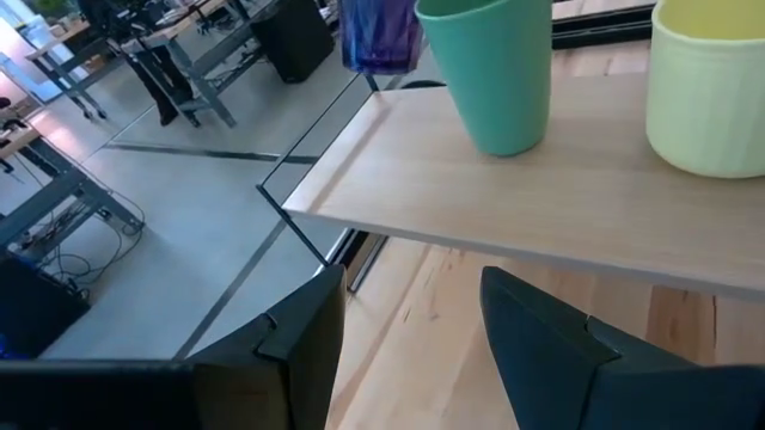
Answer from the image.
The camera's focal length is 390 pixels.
Weighing the green cup @ x=490, y=35 against the purple tumbler @ x=380, y=30, the one closer to the hand is the green cup.
The lateral correction needed for the shelf board @ x=582, y=204 is to the right.
